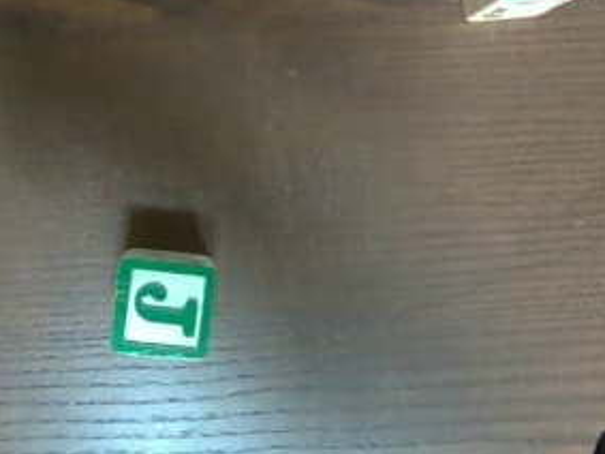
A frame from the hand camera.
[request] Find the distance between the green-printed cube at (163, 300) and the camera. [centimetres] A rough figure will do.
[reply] 21
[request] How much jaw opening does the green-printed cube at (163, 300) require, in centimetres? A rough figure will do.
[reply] 3
